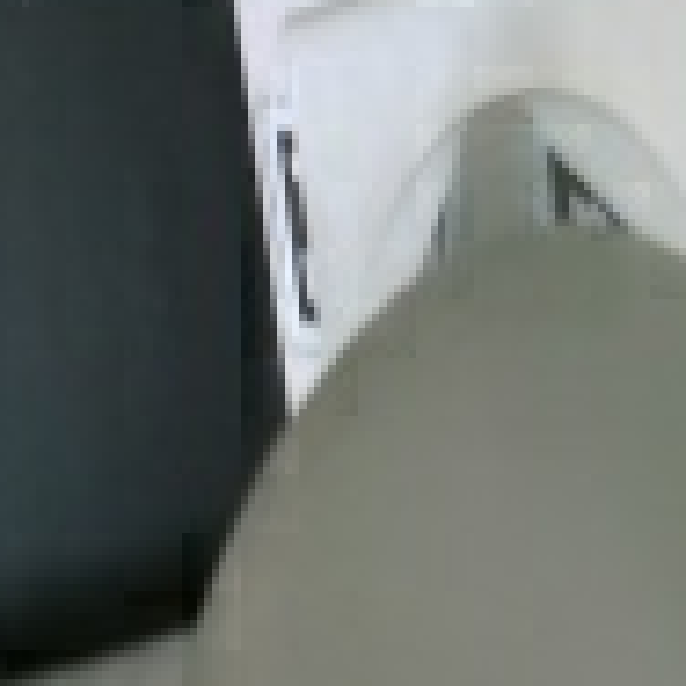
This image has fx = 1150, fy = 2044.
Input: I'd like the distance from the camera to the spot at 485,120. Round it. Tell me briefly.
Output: Roughly 13 centimeters.
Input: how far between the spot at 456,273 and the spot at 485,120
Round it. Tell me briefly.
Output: About 5 centimeters apart.
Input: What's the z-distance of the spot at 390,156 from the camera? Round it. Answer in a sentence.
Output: It's 15 centimeters away.
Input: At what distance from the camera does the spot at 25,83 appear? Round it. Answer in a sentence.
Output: The spot at 25,83 sits about 21 centimeters away.
